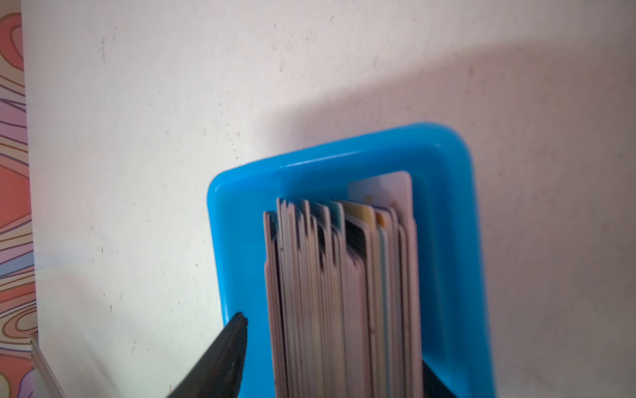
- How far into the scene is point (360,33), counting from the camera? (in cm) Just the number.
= 10.1
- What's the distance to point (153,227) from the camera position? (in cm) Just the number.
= 20.0
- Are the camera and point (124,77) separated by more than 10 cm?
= Yep
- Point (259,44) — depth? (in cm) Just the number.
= 12.9
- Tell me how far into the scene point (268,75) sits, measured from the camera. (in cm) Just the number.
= 12.7
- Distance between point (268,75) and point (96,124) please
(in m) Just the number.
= 0.242
